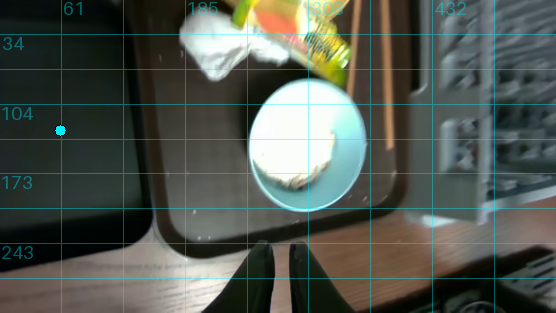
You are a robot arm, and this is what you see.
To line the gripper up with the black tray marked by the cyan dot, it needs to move seven inches to the left.
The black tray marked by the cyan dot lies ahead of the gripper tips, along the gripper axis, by five inches.
